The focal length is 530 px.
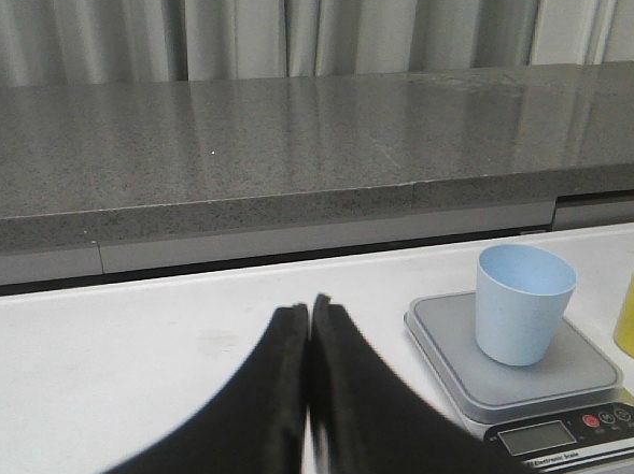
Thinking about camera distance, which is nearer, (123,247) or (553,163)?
(123,247)

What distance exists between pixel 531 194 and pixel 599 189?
10.1 cm

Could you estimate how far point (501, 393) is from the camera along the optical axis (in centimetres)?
42.7

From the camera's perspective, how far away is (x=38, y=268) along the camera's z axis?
59.9 cm

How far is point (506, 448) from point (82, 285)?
1.592 ft

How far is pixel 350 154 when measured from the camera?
2.399ft

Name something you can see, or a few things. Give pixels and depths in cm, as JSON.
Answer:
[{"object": "cup", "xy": [523, 303], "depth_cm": 41.0}]

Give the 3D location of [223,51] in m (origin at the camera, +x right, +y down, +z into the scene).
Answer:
(-0.206, -0.410, 1.149)

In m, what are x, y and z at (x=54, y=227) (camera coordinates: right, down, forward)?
(-0.284, -0.011, 0.570)

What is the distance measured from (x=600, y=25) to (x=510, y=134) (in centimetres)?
69.3

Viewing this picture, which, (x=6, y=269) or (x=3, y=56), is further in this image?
(x=3, y=56)

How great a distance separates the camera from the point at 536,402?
1.386ft

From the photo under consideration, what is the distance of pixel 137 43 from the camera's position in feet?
3.60

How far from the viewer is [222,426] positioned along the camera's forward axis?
7.2cm

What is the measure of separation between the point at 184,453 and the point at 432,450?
0.099 feet

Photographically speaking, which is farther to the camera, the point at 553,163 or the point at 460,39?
the point at 460,39

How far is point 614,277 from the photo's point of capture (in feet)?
2.10

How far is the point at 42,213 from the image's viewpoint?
22.24 inches
